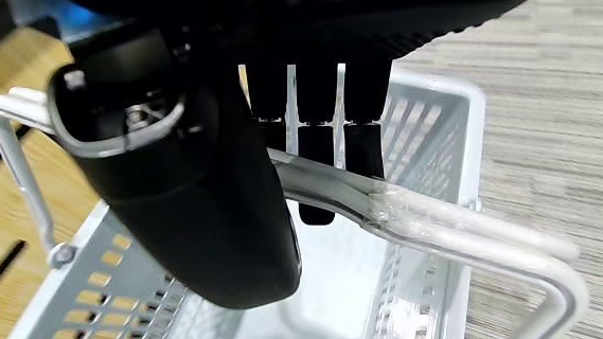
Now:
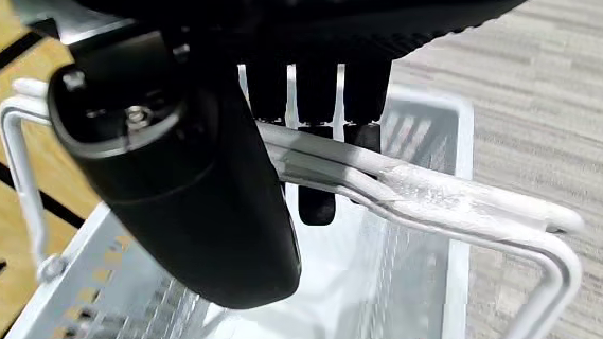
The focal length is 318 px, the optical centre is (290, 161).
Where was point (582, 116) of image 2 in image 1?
[593, 61]
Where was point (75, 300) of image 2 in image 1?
hidden
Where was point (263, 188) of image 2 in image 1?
on the gripper
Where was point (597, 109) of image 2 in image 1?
out of view
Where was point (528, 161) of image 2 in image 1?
[546, 112]
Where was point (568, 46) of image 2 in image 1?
[568, 2]
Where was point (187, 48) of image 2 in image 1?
on the gripper
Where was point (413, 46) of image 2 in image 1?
on the gripper
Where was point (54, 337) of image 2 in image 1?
hidden
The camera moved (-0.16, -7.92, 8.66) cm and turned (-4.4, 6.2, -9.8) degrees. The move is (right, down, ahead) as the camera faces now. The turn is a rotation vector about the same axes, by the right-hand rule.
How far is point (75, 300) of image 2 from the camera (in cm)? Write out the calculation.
Same point in image 1: hidden, so can't triangulate
Estimated depth ≈ 22.8 cm
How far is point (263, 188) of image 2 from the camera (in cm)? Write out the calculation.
Same point in image 1: it moves with the camera, so can't triangulate
Estimated depth ≈ 7.3 cm
